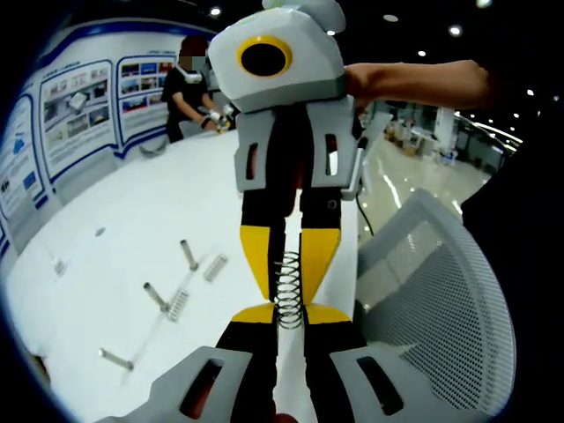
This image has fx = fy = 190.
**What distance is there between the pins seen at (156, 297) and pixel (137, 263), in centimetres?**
14 cm

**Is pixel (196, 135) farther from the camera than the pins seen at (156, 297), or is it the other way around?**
pixel (196, 135)

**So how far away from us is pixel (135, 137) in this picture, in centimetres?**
154 cm

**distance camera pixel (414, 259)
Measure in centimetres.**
21 cm

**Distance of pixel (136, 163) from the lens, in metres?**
0.77 m

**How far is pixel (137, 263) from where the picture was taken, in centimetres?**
26 cm

